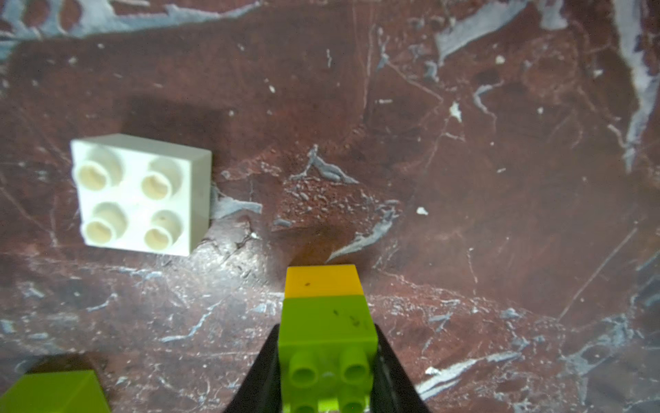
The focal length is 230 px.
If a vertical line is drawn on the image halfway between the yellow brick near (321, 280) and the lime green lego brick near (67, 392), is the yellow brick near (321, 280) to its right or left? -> right
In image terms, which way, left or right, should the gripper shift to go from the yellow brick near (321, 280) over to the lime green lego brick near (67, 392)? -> left
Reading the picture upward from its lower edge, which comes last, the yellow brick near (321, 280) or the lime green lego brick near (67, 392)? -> the yellow brick
